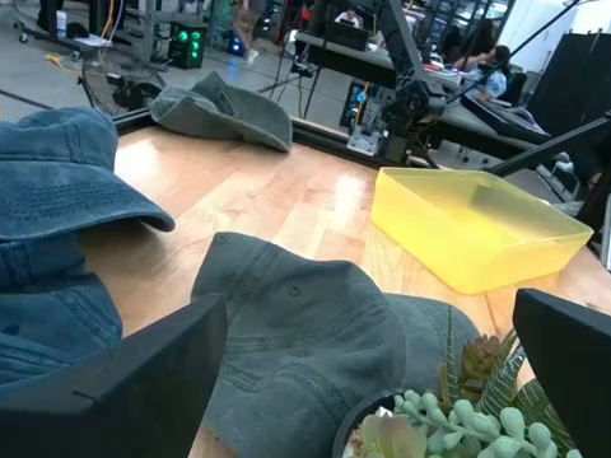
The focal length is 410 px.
farther from lens, the spot at pixel (559, 414) or the spot at pixel (327, 337): The spot at pixel (327, 337).
depth reading for the spot at pixel (120, 186): 304 mm.
point-to-point distance the spot at pixel (245, 205)–the spot at pixel (265, 393): 319 mm.
distant one of the spot at pixel (550, 373), the spot at pixel (518, 129): The spot at pixel (518, 129).
true distance the spot at pixel (550, 373) to the spot at pixel (120, 186): 293 mm.
spatial distance the spot at pixel (559, 414) to the spot at pixel (518, 129): 1183 mm.
camera distance the spot at pixel (245, 205) minus the spot at pixel (265, 393): 297 mm.
